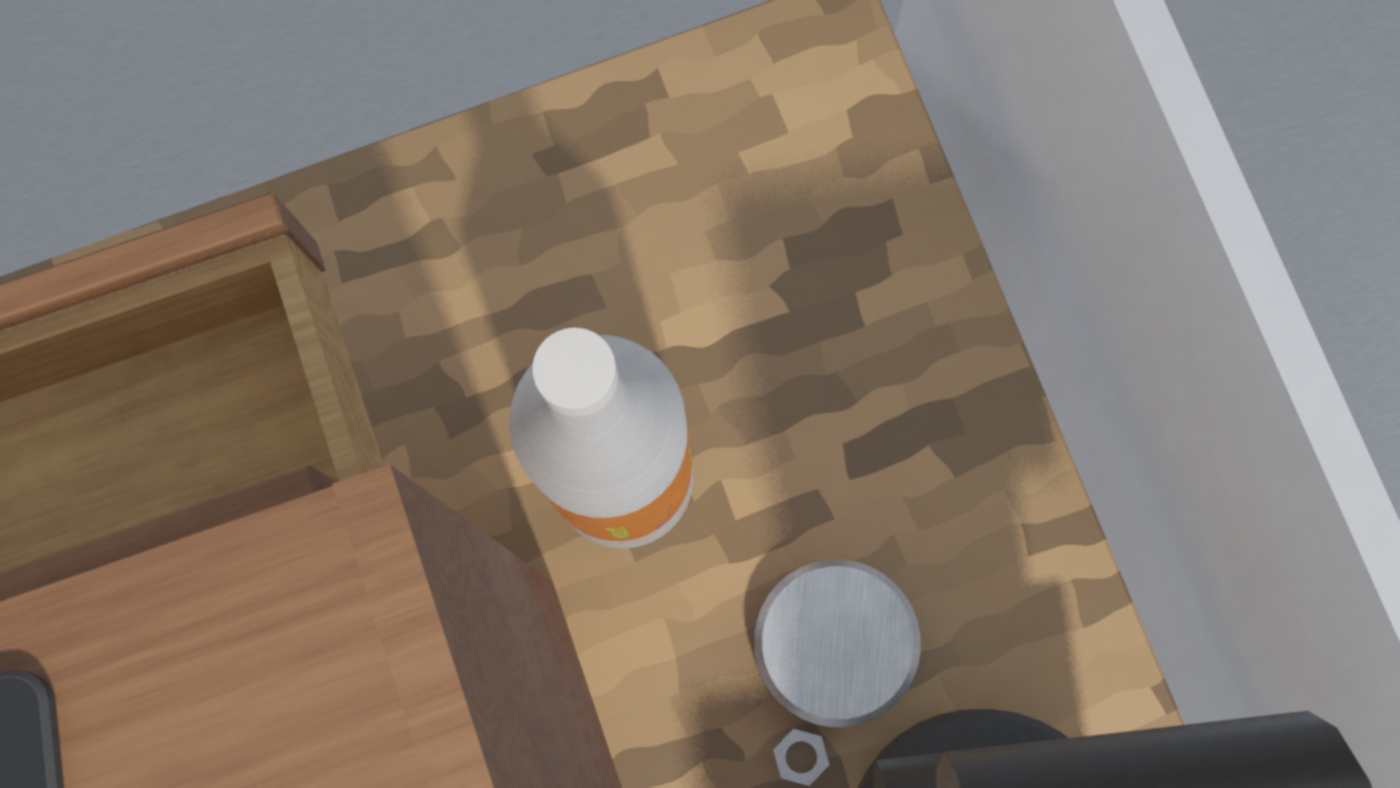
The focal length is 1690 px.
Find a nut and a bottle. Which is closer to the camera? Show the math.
Nut: at (818, 763), depth ≈ 87.0 cm
Bottle: at (604, 437), depth ≈ 67.8 cm
Depths: 67.8 < 87.0
Closer to the camera: bottle
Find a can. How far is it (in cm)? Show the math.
Pixel: (836, 643)
Edge pixels: (810, 722), (863, 564)
Apparent size = √((863 − 810)² + (722 − 564)²) = 167 px
True size ≈ 8.4 cm
Depth = focal length × true size ÷ apparent size = 1690 × 8.4 ÷ 167 = 85.0 cm
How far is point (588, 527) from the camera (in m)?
0.813
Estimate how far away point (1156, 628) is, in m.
1.021
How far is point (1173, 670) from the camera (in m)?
1.018
